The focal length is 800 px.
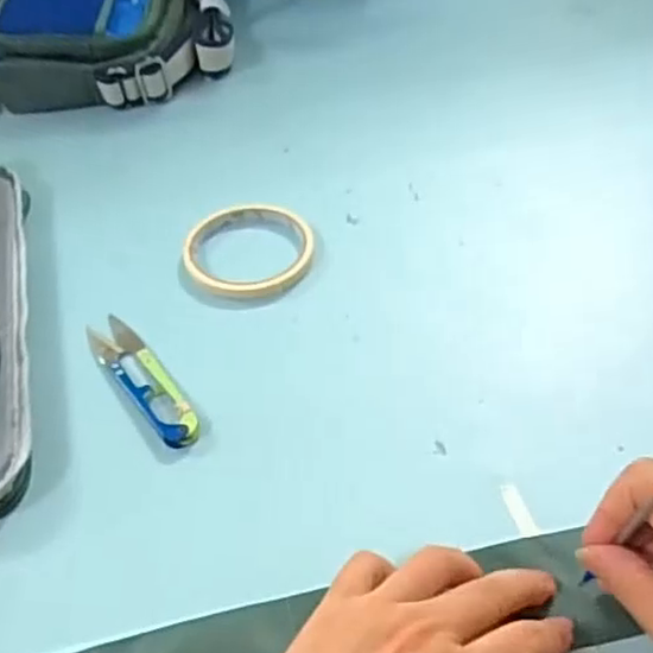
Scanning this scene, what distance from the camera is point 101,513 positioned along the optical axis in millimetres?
424

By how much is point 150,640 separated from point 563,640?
186 mm

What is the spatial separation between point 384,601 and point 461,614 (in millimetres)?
32

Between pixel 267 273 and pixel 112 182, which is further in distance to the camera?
pixel 112 182

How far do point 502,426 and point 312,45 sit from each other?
45.7 centimetres

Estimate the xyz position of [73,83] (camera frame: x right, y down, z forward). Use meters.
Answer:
(-0.214, -0.205, 0.675)

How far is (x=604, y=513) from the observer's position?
336mm

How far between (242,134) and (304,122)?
0.171 feet

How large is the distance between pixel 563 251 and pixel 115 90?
393 mm

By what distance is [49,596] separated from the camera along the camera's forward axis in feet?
1.299

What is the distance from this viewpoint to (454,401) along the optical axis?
0.455 metres

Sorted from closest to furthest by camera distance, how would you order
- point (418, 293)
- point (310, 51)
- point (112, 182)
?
1. point (418, 293)
2. point (112, 182)
3. point (310, 51)

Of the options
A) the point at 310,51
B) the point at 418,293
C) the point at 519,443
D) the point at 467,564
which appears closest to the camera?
the point at 467,564

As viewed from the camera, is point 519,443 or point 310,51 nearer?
point 519,443

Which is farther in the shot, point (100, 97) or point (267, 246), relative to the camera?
point (100, 97)

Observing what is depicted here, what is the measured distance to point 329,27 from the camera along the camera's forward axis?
768 mm

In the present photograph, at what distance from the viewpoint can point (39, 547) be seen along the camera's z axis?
41.0cm

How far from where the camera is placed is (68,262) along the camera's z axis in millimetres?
559

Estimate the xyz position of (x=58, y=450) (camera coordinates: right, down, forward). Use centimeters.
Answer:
(-15.0, 6.9, 44.6)

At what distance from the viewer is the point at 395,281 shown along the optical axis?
1.715 feet

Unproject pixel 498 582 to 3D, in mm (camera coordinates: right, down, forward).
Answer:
(74, 111, 344)

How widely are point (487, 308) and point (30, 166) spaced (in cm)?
37.7

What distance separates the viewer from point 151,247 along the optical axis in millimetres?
563
